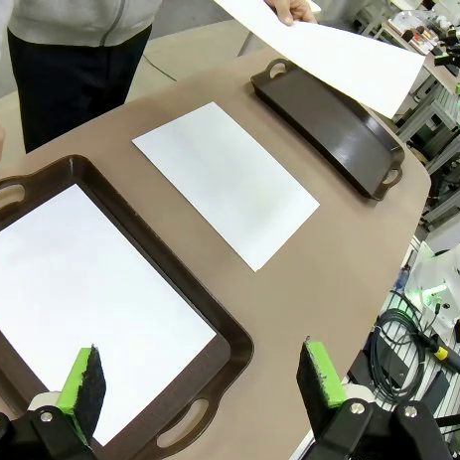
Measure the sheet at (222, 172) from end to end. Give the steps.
Real size ≈ 29.4 cm
Opposite edges: (171, 121), (287, 238)
Size in pixels = √((287 − 171)² + (238 − 121)²) = 165 px
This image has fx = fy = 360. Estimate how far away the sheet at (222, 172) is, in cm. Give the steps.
Depth = focal length × real size / size in pixels = 360 × 29.4 / 165 = 64.1 cm
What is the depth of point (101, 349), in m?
0.420
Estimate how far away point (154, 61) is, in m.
2.114
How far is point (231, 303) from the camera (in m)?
0.508
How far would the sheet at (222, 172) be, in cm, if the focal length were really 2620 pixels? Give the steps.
Depth = focal length × real size / size in pixels = 2620 × 29.4 / 165 = 466.8 cm
